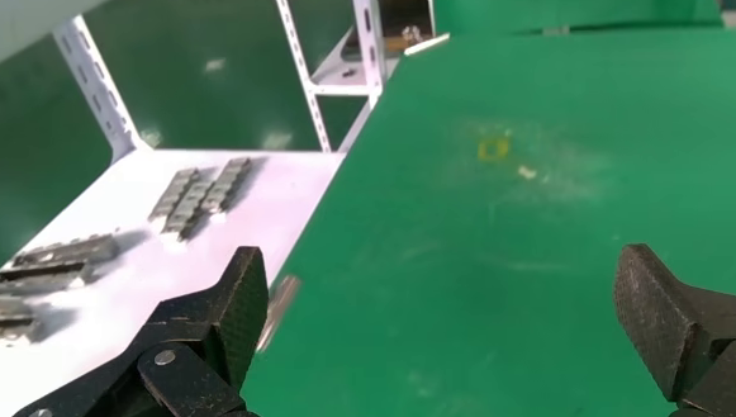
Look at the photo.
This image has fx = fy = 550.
Give the depth of the point at (514,411) relative to the camera.
34.7 centimeters
Determine the distance from the point at (637,118) to the point at (577,51).
17.5 centimeters
Find the depth of the point at (535,89).
65.4 centimeters
how far away is the point at (375,70) from the camera in this shot
72.6 centimeters
Is the point at (299,247) nearer the camera than the point at (577,51), or is it the reverse?
The point at (299,247)
depth from camera for the point at (283,392)
38.4 centimeters
